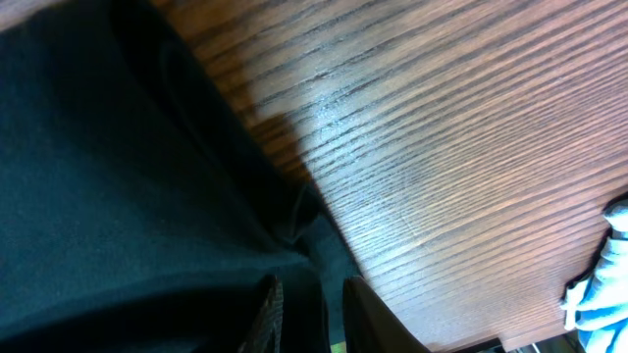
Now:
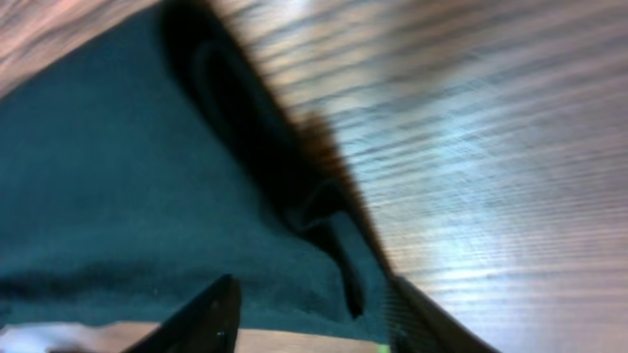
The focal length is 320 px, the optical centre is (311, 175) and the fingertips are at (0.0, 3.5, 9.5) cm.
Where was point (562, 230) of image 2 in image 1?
[469, 185]
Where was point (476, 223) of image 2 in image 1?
[405, 199]
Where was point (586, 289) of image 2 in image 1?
[491, 230]
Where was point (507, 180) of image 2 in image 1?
[424, 153]
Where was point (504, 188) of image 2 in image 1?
[422, 161]
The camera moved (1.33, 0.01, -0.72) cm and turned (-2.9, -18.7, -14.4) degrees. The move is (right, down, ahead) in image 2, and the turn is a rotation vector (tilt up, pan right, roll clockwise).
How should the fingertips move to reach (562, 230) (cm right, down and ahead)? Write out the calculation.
In image 1: (469, 185)
Lens distortion: small
Without the rotation = (469, 185) rotated by (2.9, 18.7, 14.4) degrees = (620, 234)
Disparity in x = 620 - 562 = 58 px
Pixels from centre = 620 - 311 = 309 px
Depth = (focal length * move right - pixels from centre * move ahead) / disparity = (320 * 1.33 - 309 * (-0.72)) / 58 = (425.6 - (-222.48)) / 58 = 648.08 / 58 = 11.2 cm
Right of the camera = (x - centre x) * depth / focal length = (562 - 311) * 11.2 / 320 = 8.8 cm
Down from the camera = (y - centre y) * depth / focal length = (230 - 175) * 11.2 / 320 = 1.9 cm
Offset = (right, down, depth) - fingertips = (8.8, 1.9, 11.2) - (0.0, 3.5, 9.5) = (8.8, -1.6, 1.7) cm
If I closed now, would that point be between the fingertips? no
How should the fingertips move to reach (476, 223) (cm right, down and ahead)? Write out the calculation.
In image 1: (405, 199)
Lens distortion: small
Without the rotation = (405, 199) rotated by (2.9, 18.7, 14.4) degrees = (524, 226)
Disparity in x = 524 - 476 = 48 px
Pixels from centre = 524 - 311 = 213 px
Depth = (focal length * move right - pixels from centre * move ahead) / disparity = (320 * 1.33 - 213 * (-0.72)) / 48 = (425.6 - (-153.36)) / 48 = 578.96 / 48 = 12.1 cm
Right of the camera = (x - centre x) * depth / focal length = (476 - 311) * 12.1 / 320 = 6.2 cm
Down from the camera = (y - centre y) * depth / focal length = (223 - 175) * 12.1 / 320 = 1.8 cm
Offset = (right, down, depth) - fingertips = (6.2, 1.8, 12.1) - (0.0, 3.5, 9.5) = (6.2, -1.7, 2.6) cm
If I closed now, would that point be between the fingertips? no
